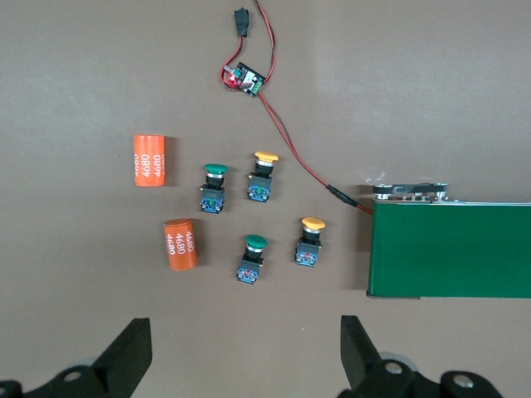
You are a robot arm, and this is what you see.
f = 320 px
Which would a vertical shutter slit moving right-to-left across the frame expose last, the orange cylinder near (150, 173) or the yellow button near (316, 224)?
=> the orange cylinder
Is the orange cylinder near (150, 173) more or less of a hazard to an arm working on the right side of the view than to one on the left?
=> less
